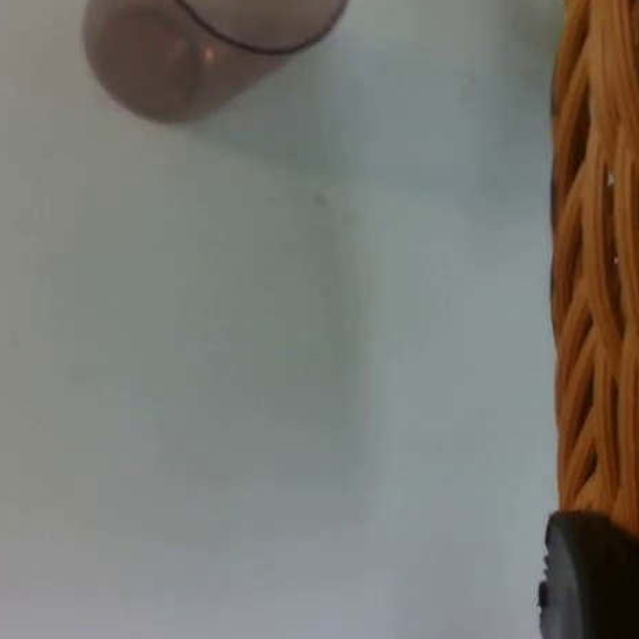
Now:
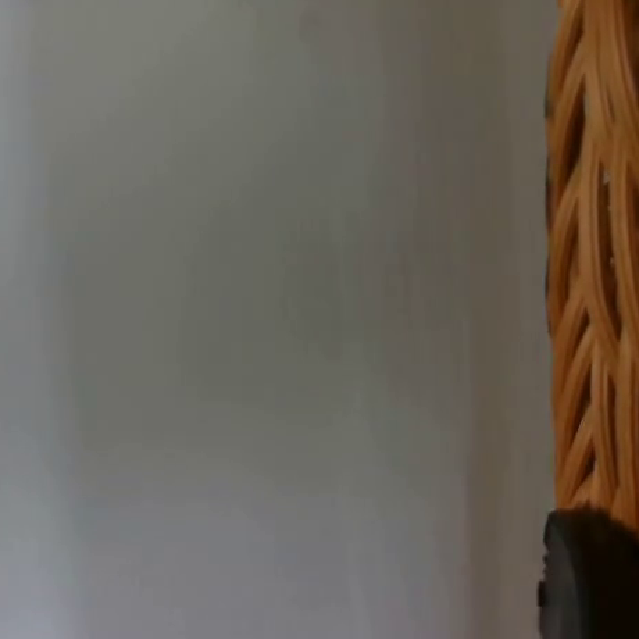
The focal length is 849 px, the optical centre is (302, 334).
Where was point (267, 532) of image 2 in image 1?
[313, 451]
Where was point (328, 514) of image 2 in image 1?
[341, 449]
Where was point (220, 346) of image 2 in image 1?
[296, 359]
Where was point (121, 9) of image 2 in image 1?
[266, 217]
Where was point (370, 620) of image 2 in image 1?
[360, 508]
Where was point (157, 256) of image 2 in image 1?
[273, 316]
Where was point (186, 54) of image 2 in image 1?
[289, 236]
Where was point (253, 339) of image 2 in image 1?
[310, 359]
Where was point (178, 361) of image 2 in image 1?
[278, 363]
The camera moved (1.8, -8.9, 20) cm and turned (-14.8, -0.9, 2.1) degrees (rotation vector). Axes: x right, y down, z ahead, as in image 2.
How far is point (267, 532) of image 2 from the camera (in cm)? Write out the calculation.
Match in image 1: (313, 451)
Lens distortion: small
Corrected for the turn = (313, 451) rotated by (14.8, 0.9, -2.1) degrees = (327, 230)
Parallax in y = 230 - 532 = -302 px
Pixels from centre = 230 - 334 = -104 px
Depth = (focal length · move down - pixels from centre · move ahead) / parallax = (849 · (-8.9) - (-104) · 20) / (-302) = (-7556.1 - (-2080)) / (-302) = -5476.1 / (-302) = 18.1 cm
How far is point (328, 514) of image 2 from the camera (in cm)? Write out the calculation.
Match in image 1: (341, 449)
Lens distortion: small
Corrected for the turn = (341, 449) rotated by (14.8, 0.9, -2.1) degrees = (355, 227)
Parallax in y = 227 - 514 = -287 px
Pixels from centre = 227 - 334 = -107 px
Depth = (focal length · move down - pixels from centre · move ahead) / parallax = (849 · (-8.9) - (-107) · 20) / (-287) = (-7556.1 - (-2140)) / (-287) = -5416.1 / (-287) = 18.9 cm
